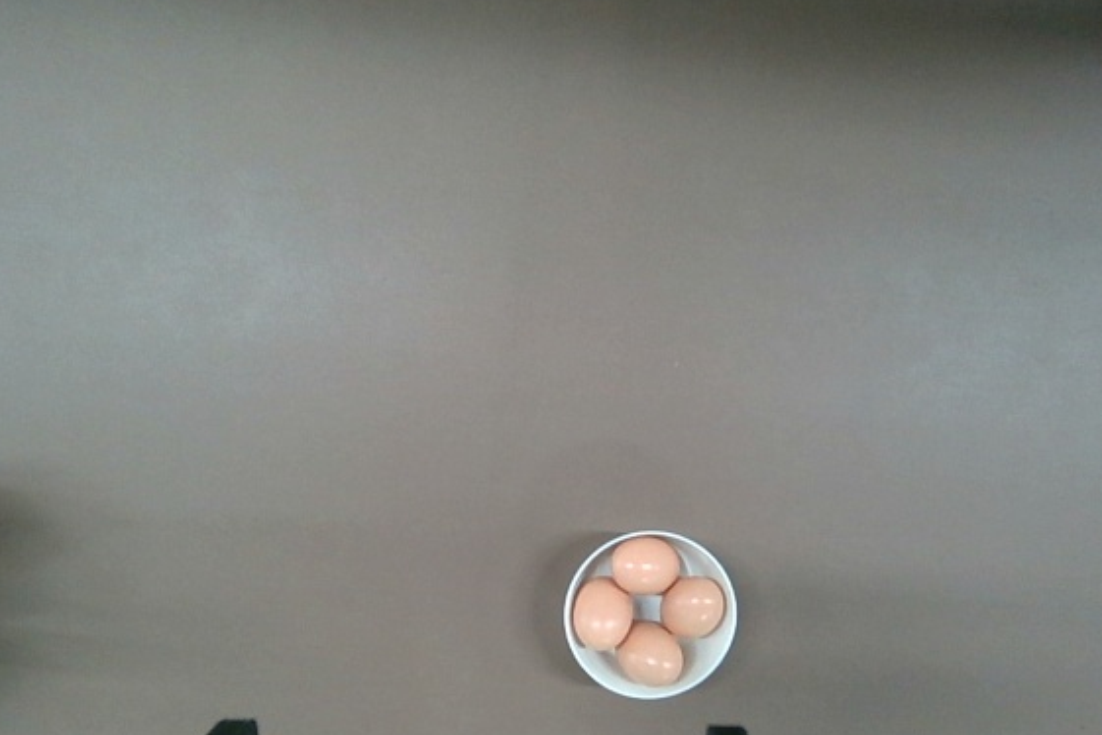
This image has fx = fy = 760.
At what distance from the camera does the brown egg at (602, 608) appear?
0.517 metres
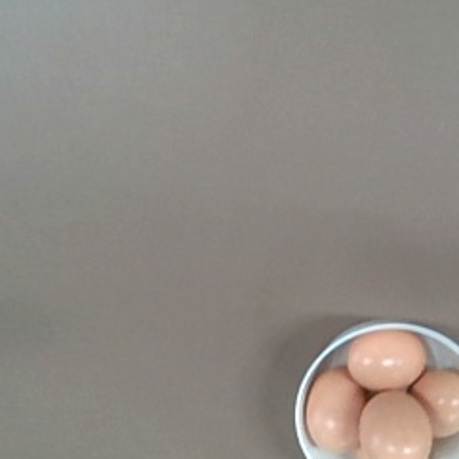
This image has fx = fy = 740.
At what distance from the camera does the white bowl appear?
0.473 metres
